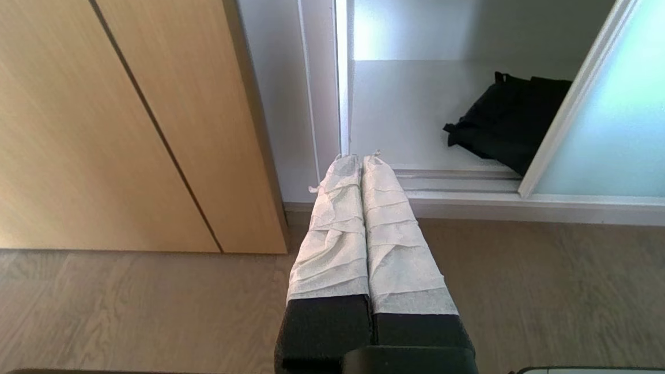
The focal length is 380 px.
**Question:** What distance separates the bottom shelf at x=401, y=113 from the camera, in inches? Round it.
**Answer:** 42

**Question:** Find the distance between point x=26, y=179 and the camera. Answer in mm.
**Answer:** 690

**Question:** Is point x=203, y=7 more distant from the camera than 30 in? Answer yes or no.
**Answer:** no

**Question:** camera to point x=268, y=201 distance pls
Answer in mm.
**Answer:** 719

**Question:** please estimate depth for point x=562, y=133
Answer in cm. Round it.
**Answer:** 74

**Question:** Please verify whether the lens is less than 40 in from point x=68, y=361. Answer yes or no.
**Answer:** yes

